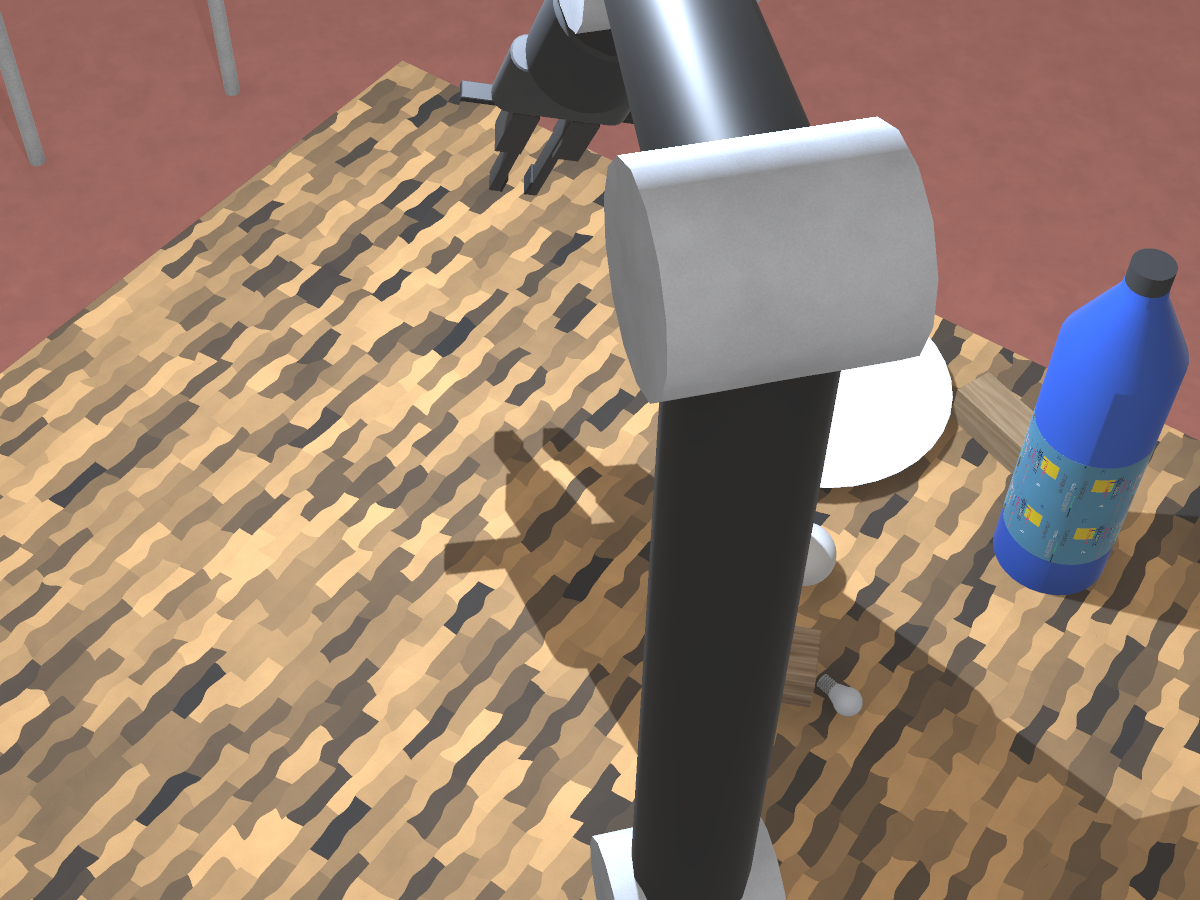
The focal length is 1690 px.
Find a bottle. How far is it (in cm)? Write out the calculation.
Location: (1093, 431)
Opposite edges: (1037, 400), (1157, 440)
Apparent size = √((1157 − 1037)² + (440 − 400)²) = 126 px
Physical size ≈ 8.5 cm
Distance from the camera = focal length × physical size / apparent size = 1690 × 8.5 / 126 = 114.0 cm
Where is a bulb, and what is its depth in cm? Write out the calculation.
Location: (841, 696)
Opposite edges: (822, 676), (857, 711)
Apparent size = √((857 − 822)² + (711 − 676)²) = 49 px
Physical size ≈ 3.7 cm
Distance from the camera = focal length × physical size / apparent size = 1690 × 3.7 / 49 = 127.6 cm
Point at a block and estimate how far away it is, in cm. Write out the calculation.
Location: (993, 418)
Opposite edges: (976, 440), (1016, 396)
Apparent size = √((1016 − 976)² + (440 − 396)²) = 59 px
Physical size ≈ 4.9 cm
Distance from the camera = focal length × physical size / apparent size = 1690 × 4.9 / 59 = 140.4 cm
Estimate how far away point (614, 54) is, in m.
0.92
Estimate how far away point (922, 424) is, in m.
1.40
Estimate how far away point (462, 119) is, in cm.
166.4
